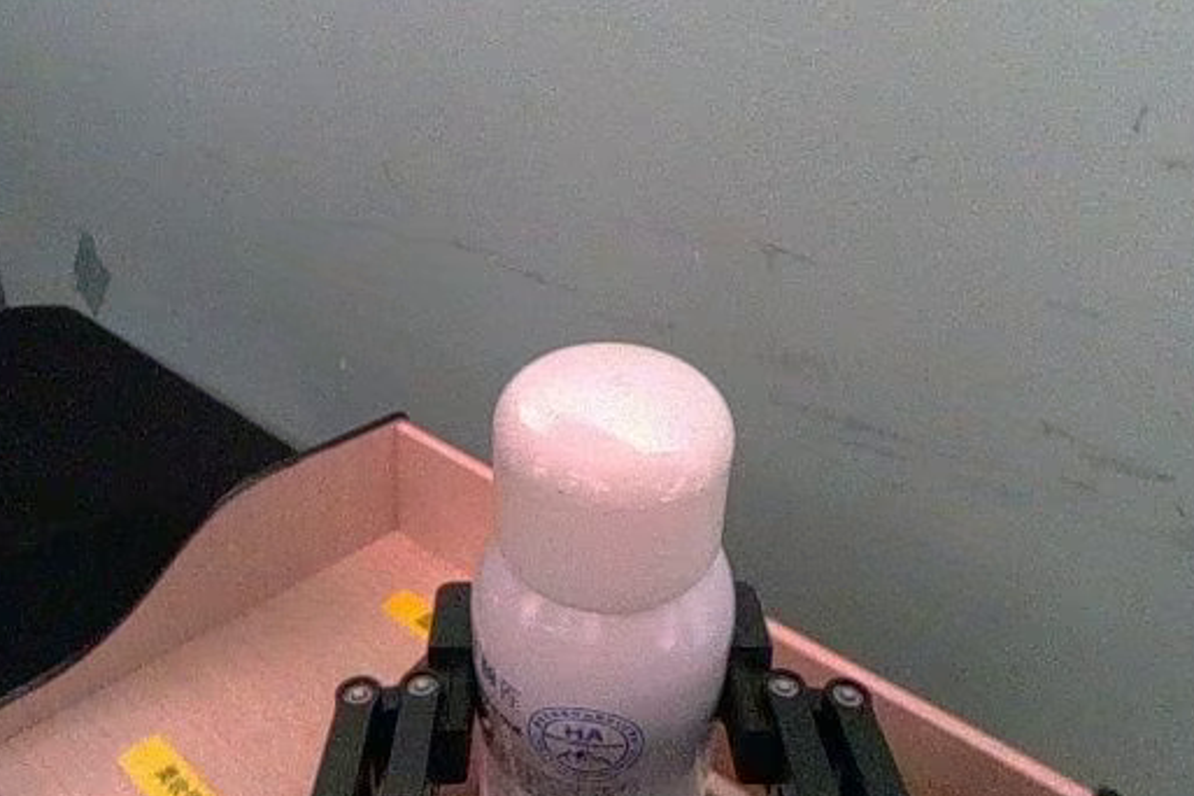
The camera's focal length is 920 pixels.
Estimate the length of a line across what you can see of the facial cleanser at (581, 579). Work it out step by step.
Real size ≈ 3.9 cm
Opposite edges: (473, 579), (731, 579)
Size in the image = 731 - 473 = 258 px
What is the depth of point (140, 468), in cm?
58.6
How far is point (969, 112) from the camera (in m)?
0.290
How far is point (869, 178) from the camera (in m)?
0.318
